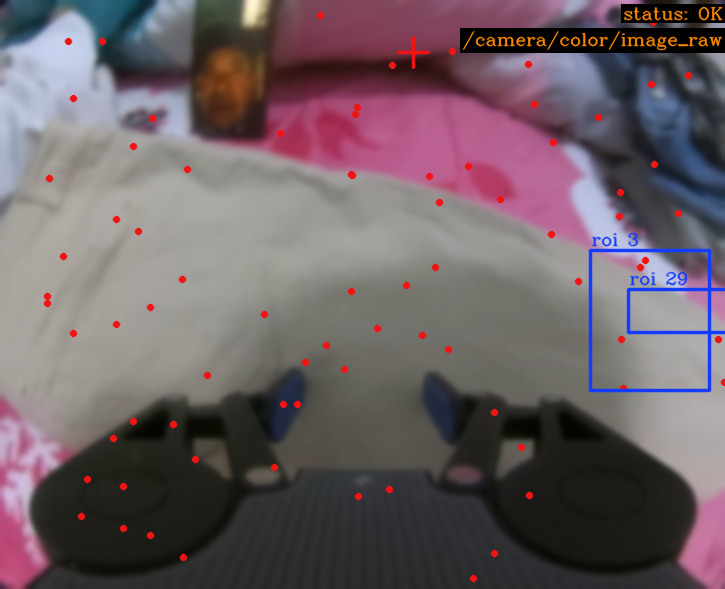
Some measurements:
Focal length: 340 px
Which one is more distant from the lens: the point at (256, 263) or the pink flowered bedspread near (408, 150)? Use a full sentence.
Of the point at (256, 263) and the pink flowered bedspread near (408, 150), the more distant from the viewpoint is the pink flowered bedspread near (408, 150).
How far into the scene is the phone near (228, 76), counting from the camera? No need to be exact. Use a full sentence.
In this image, the depth of the phone near (228, 76) is roughly 219mm.
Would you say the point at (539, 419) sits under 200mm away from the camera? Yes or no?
Yes.
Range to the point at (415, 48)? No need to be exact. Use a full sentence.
The image puts the point at (415, 48) at a depth of 276mm.
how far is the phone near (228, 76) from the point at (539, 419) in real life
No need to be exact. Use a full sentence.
A string stretched from the point at (539, 419) to the phone near (228, 76) would measure 305mm.
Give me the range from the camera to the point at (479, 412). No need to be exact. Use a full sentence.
Relative to the camera, the point at (479, 412) sits at a depth of 88mm.
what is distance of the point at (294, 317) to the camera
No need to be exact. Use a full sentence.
The distance from the camera to the point at (294, 317) is 171mm.
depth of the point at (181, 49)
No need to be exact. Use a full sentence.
Along the camera's viewing axis, the point at (181, 49) is 240mm out.
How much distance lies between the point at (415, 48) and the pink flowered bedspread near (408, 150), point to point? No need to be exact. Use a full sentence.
Between the point at (415, 48) and the pink flowered bedspread near (408, 150), the distance is 131mm.
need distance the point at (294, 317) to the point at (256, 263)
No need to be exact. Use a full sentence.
The vector from the point at (294, 317) to the point at (256, 263) has a length of 37mm.
